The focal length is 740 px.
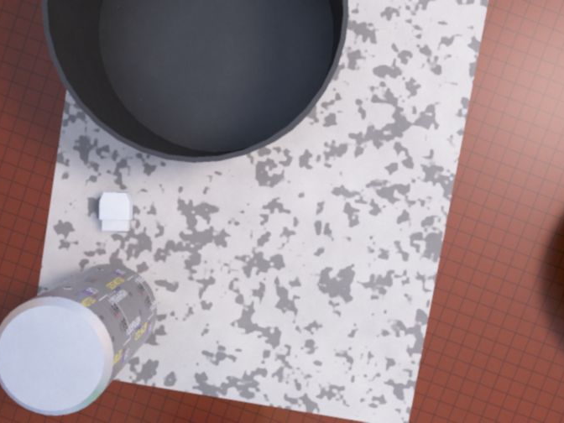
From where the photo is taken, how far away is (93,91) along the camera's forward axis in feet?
1.490

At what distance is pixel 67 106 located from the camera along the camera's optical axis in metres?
0.513

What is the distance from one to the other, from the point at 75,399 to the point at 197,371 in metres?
0.133

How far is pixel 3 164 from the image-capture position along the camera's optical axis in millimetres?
518

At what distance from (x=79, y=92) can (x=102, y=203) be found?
4.04 inches

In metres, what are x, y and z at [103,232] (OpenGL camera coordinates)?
(-0.124, -0.014, -0.520)

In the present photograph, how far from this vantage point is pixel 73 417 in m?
0.532

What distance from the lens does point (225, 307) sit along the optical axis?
521 millimetres

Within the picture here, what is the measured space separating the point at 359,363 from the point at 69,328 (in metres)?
0.212

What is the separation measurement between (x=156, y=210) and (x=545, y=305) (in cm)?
28.1

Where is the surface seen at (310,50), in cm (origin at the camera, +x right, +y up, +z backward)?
(2.0, 10.9, -49.9)

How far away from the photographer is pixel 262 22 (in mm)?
499

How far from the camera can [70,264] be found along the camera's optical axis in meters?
0.523

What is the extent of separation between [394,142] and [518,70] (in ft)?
0.322

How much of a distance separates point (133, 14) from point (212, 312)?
21.1cm

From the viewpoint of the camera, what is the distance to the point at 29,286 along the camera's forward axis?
52.5 cm

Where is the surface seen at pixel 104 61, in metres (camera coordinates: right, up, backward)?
(-0.120, 0.102, -0.505)

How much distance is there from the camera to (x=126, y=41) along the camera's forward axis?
504 mm
